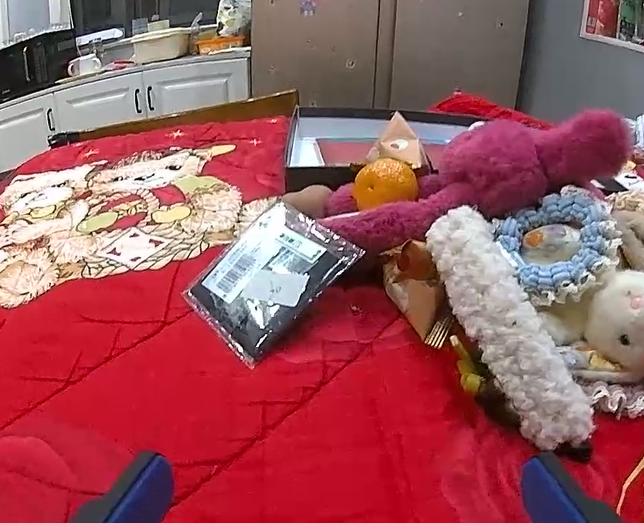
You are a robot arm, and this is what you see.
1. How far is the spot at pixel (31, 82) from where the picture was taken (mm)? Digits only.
1448
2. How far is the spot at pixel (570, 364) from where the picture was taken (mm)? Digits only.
163
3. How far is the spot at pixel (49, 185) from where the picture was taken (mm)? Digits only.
410
